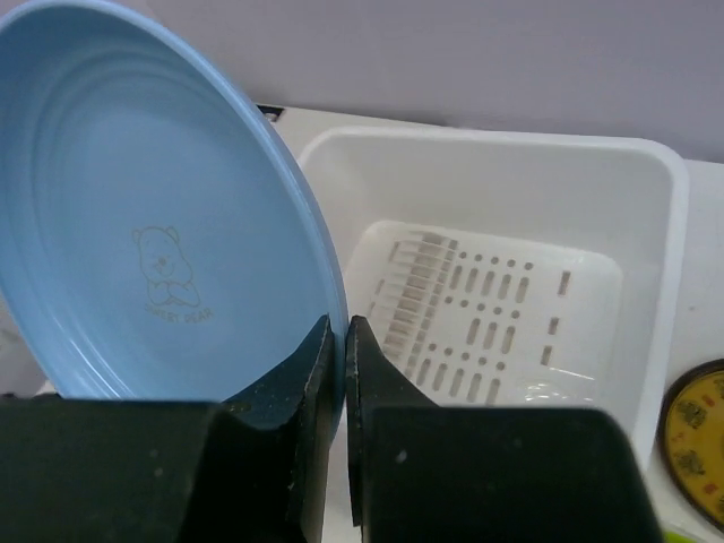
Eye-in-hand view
**Question:** Depth-wise, which is further back, point column 52, row 164 or point column 406, row 83?
A. point column 406, row 83
B. point column 52, row 164
**Answer:** A

**Question:** I'm trying to figure out if point column 214, row 119 or point column 298, row 198 is closer to the camera. Which?
A. point column 214, row 119
B. point column 298, row 198
**Answer:** B

**Question:** Is point column 553, row 192 nearer the camera than point column 206, row 283 is?
A. Yes
B. No
**Answer:** B

**Question:** How far back from the lens is point column 503, row 304?
A. 324 mm
B. 475 mm
**Answer:** B

**Question:** Give an estimate of the distance between point column 206, row 283 and point column 52, row 164.
A. 94 mm
B. 192 mm
C. 391 mm
D. 796 mm
**Answer:** A

**Question:** How far apart, point to point, are point column 503, row 304 and point column 298, row 198?
A. 1253 mm
B. 395 mm
C. 704 mm
**Answer:** B

**Question:** How far is point column 406, row 83 located from point column 553, row 192?
A. 488 mm
B. 820 mm
C. 172 mm
D. 290 mm
**Answer:** D

